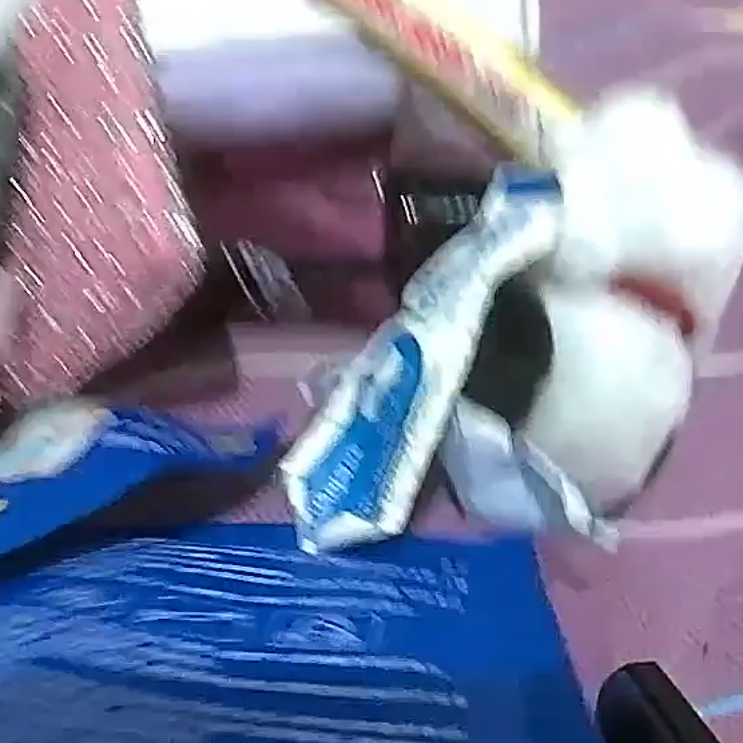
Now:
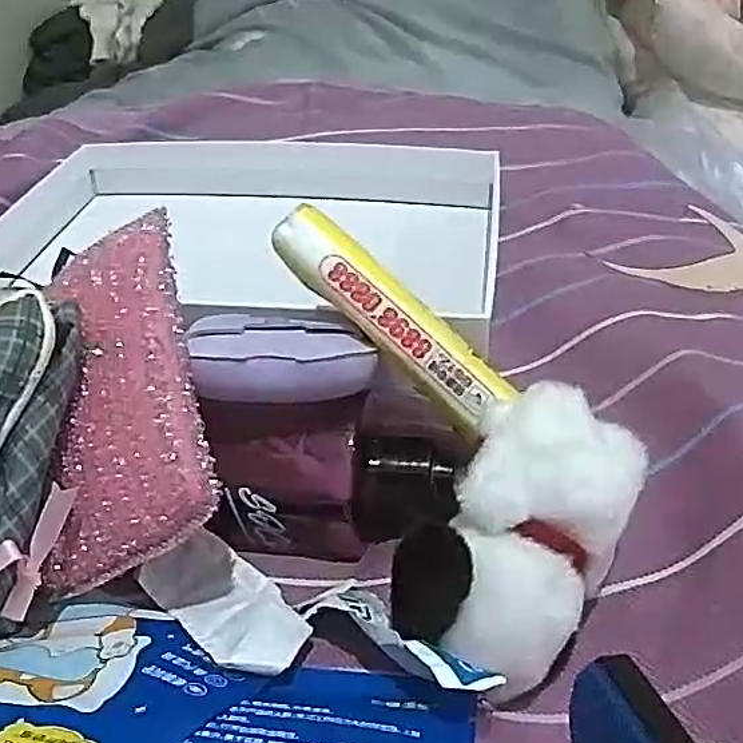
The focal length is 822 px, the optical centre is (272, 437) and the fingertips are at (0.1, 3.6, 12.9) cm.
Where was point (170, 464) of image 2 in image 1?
[139, 227]
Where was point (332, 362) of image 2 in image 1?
[345, 94]
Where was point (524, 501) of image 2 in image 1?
[614, 247]
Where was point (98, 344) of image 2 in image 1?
[43, 92]
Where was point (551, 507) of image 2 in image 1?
[649, 255]
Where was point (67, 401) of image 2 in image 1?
[6, 163]
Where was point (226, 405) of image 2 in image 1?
[218, 153]
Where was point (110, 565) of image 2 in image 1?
[72, 360]
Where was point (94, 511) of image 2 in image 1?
[48, 296]
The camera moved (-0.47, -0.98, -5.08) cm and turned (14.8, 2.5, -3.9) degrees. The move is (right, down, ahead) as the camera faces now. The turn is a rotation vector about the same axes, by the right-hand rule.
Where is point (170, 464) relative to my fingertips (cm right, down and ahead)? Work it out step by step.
Match in image 1: (139, 227)
Lens distortion: small
Without the rotation = (139, 227) rotated by (-14.8, -2.5, 3.9) degrees = (114, 433)
Parallax in x = 114 - 170 = -56 px
Pixels from centre = 114 - 272 = -158 px
Depth = (focal length * move right - pixels from centre * move ahead) / parallax = (822 * (-0.47) - (-158) * (-5.08)) / (-56) = (-386.34 - 802.64) / (-56) = -1188.98 / (-56) = 21.2 cm
Right of the camera = (x - centre x) * depth / focal length = (170 - 272) * 21.2 / 822 = -2.6 cm
Down from the camera = (y - centre y) * depth / focal length = (464 - 437) * 21.2 / 822 = 0.7 cm
Offset = (right, down, depth) - fingertips = (-2.6, 0.7, 21.2) - (0.1, 3.6, 12.9) = (-2.7, -2.9, 8.3) cm
Is that point where the fingertips would close? no
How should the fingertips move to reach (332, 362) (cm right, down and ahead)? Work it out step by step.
Match in image 1: (345, 94)
Lens distortion: too large to triangulate
Estimated depth ~ 23.2 cm
Right of the camera = (x - centre x) * depth / focal length = (332 - 272) * 23.2 / 822 = 1.7 cm
Down from the camera = (y - centre y) * depth / focal length = (362 - 437) * 23.2 / 822 = -2.1 cm
Offset = (right, down, depth) - fingertips = (1.7, -2.1, 23.2) - (0.1, 3.6, 12.9) = (1.6, -5.7, 10.3) cm
Is that point where the fingertips would close? no
